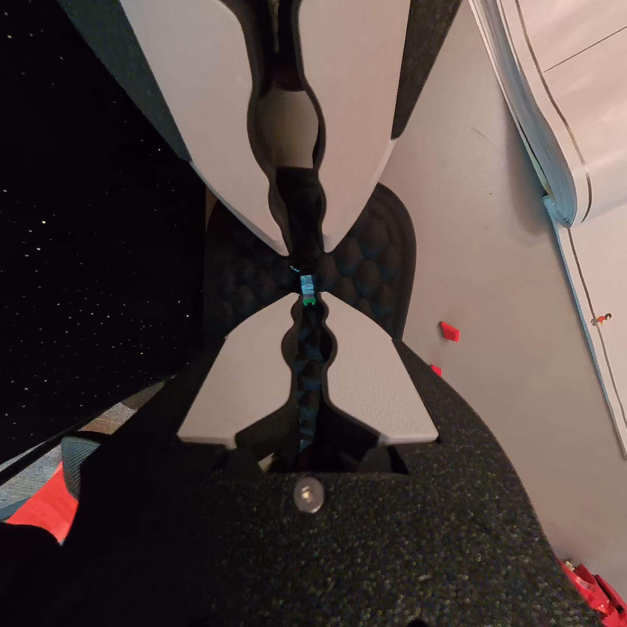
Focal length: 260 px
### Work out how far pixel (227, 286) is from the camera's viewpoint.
It's about 156 mm away.

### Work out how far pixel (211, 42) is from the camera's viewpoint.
It's about 64 mm away.

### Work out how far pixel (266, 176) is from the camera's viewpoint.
It's about 91 mm away.

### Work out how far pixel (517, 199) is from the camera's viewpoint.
It's about 148 mm away.

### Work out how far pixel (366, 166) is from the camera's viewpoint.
It's about 89 mm away.

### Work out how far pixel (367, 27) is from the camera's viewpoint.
It's about 63 mm away.

